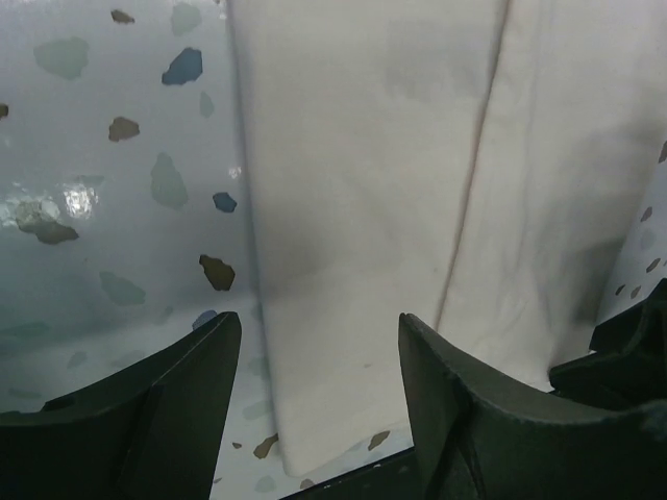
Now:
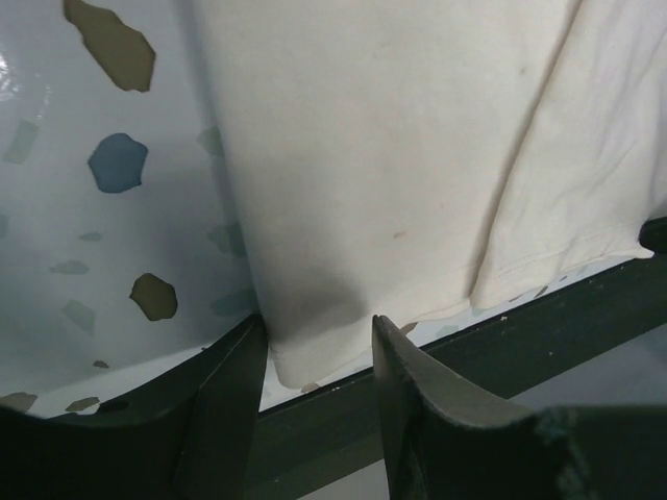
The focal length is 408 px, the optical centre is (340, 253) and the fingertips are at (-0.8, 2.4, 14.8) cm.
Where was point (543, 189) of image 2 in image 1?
[464, 335]
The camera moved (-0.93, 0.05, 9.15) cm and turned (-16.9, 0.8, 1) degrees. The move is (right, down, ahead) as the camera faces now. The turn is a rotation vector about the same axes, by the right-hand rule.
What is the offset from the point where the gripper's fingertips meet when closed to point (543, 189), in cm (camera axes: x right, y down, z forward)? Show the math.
Same point in image 1: (464, 335)
Lens distortion: small
Without the rotation = (464, 335) rotated by (16.9, -0.8, -1) degrees = (456, 211)
Shift in x = 456 - 543 = -87 px
Pixels from centre = 456 - 340 = 116 px
Depth = (focal length * move right - pixels from centre * move ahead) / shift = (408 * (-0.93) - 116 * 9.15) / (-87) = (-379.44 - 1061.4) / (-87) = -1440.84 / (-87) = 16.6 cm
Right of the camera = (x - centre x) * depth / focal length = (543 - 340) * 16.6 / 408 = 8.3 cm
Down from the camera = (y - centre y) * depth / focal length = (189 - 253) * 16.6 / 408 = -2.6 cm
From the fingertips = (right, down, depth) - fingertips = (8.3, -2.6, 16.6) - (-0.8, 2.4, 14.8) = (9.1, -5.0, 1.8) cm
Between the fingers? no
